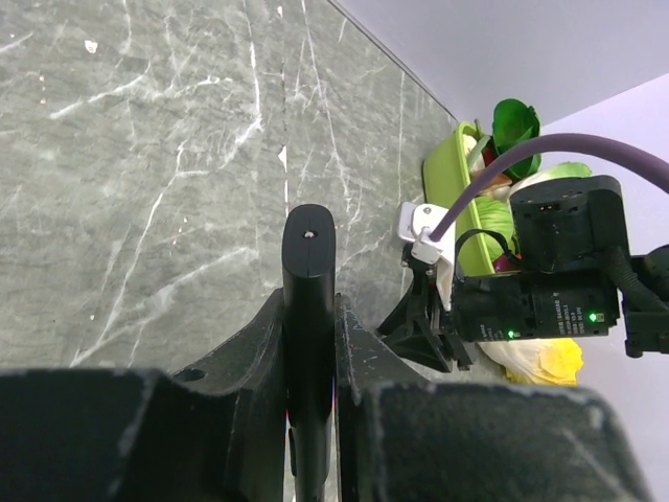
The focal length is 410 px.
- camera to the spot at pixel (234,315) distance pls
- about 311 mm
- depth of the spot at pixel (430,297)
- about 319 mm
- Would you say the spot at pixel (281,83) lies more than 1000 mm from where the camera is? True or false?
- false
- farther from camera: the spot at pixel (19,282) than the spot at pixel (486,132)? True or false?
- false
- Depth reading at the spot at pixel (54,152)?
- about 246 mm
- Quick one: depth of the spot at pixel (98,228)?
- about 254 mm
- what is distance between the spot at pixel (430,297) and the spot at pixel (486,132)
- about 721 mm
